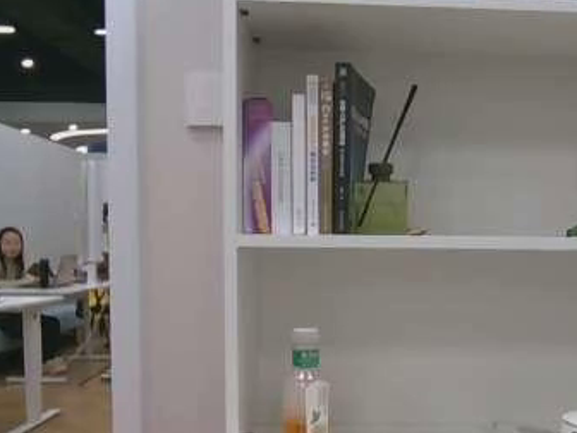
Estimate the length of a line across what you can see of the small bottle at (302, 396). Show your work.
Physical size: about 6.4 cm
Endpoints: (284, 396), (327, 396)
Size in the image = 327 - 284 = 43 px
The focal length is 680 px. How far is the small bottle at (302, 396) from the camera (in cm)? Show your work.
Depth = focal length * physical size / size in the image = 680 * 6.4 / 43 = 101.2 cm
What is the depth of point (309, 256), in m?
1.21
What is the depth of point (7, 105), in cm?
580.4
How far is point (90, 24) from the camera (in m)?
5.72
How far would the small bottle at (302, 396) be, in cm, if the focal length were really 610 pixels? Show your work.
Depth = focal length * physical size / size in the image = 610 * 6.4 / 43 = 90.8 cm
